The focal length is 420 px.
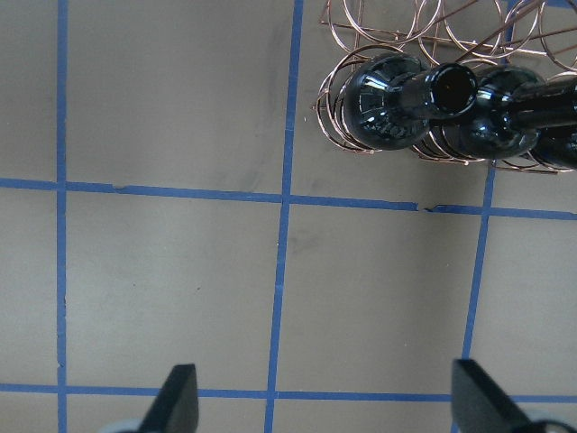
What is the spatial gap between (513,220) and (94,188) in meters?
0.484

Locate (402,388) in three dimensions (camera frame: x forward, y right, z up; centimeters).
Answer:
(52.2, 14.0, -21.4)

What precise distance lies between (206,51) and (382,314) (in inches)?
14.15

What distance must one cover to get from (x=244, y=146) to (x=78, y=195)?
0.620 ft

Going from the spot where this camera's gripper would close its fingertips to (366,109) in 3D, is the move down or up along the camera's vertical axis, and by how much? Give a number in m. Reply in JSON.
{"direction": "up", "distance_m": 0.134}

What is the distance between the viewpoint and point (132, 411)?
1.643 ft

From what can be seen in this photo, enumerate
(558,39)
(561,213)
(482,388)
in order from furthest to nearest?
1. (561,213)
2. (558,39)
3. (482,388)

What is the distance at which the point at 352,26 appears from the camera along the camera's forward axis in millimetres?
442

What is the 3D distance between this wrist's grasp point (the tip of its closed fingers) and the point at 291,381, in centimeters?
37.8

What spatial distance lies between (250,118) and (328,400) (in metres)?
0.351

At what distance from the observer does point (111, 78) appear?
1.453 feet

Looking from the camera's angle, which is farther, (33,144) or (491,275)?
(491,275)

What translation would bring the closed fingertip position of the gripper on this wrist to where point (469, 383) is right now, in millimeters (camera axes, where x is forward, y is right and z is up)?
(-30, 44, 6)

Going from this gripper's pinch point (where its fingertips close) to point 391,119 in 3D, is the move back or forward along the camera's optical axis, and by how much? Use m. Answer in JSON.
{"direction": "forward", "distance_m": 0.132}

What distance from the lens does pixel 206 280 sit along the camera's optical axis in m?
0.483

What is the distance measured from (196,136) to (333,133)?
15.0 cm

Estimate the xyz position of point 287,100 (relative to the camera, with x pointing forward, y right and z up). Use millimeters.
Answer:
(459, -4, 127)

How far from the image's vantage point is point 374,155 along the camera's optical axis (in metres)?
0.476

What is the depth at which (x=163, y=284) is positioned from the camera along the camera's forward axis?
48.0 centimetres

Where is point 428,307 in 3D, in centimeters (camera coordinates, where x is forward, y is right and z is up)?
(50.9, 16.8, -11.0)

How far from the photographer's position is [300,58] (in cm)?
45.3

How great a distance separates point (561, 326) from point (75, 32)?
660mm

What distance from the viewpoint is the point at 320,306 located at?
0.498m

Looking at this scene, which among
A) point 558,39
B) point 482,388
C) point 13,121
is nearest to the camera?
point 482,388

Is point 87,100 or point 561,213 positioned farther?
point 561,213

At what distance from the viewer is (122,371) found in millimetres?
492

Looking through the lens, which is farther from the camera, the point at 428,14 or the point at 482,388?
the point at 428,14
